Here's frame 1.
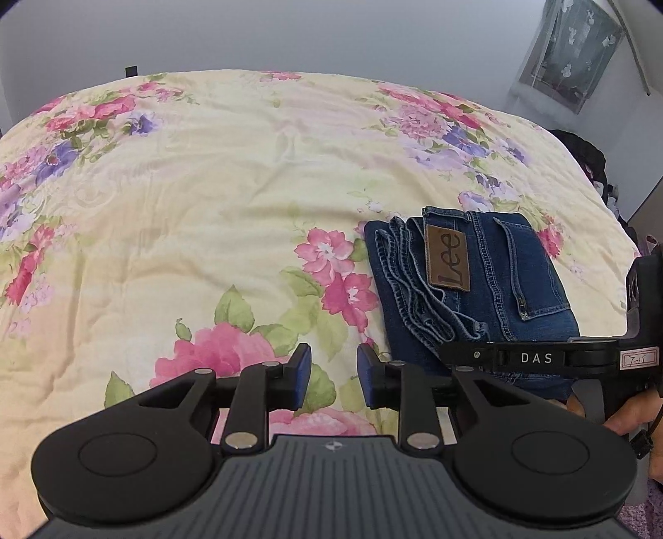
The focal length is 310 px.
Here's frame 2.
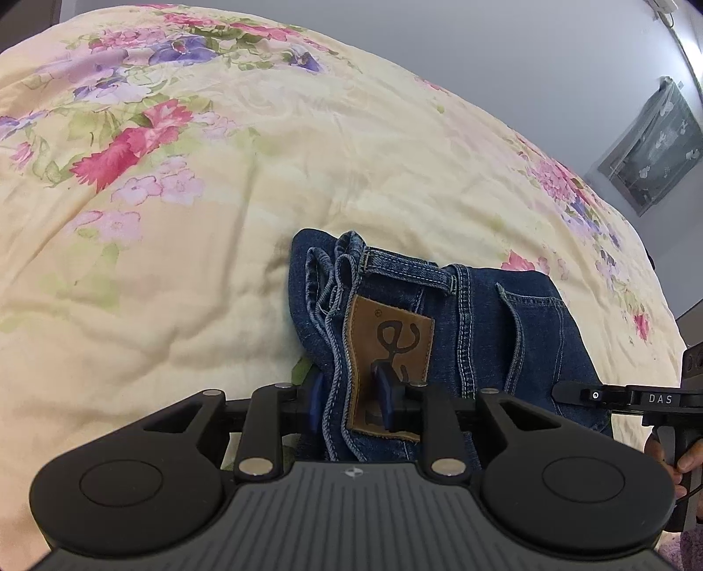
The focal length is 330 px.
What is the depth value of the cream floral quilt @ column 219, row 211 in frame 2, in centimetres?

17.8

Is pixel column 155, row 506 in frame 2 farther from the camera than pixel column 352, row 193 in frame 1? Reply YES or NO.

NO.

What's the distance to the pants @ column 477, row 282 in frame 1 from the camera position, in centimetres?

31.1

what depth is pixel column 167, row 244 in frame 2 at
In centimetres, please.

15.3

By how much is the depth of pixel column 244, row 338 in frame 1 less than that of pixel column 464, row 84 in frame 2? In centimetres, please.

118.2

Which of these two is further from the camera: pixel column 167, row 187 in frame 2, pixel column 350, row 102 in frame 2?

pixel column 350, row 102 in frame 2

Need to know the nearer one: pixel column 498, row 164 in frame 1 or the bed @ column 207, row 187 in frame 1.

bed @ column 207, row 187 in frame 1

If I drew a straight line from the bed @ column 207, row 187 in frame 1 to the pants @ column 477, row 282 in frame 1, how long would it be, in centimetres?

34.4

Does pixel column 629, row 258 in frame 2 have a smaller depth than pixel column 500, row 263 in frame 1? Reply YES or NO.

NO.

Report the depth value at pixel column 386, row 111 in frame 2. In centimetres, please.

38.9

